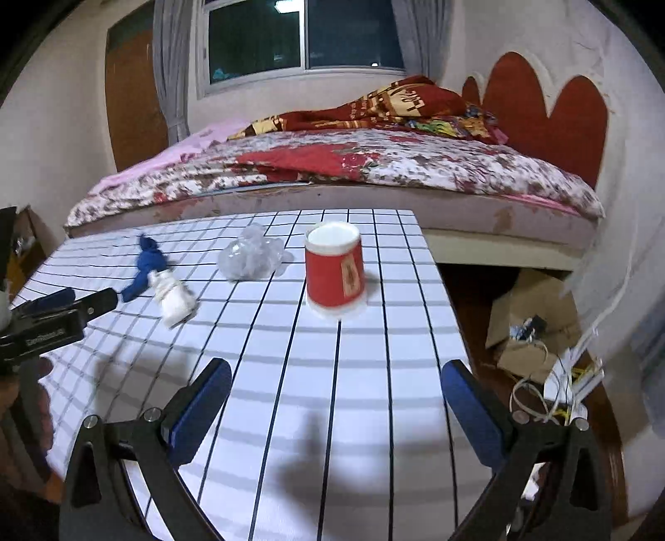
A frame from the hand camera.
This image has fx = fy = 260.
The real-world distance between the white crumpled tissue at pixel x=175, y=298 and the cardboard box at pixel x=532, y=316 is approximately 41.0 inches.
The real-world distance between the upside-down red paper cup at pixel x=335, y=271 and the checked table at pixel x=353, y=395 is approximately 4.4 inches.
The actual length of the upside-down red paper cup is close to 3.7 inches.
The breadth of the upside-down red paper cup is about 2.3 inches.
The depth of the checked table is 7.6 inches.
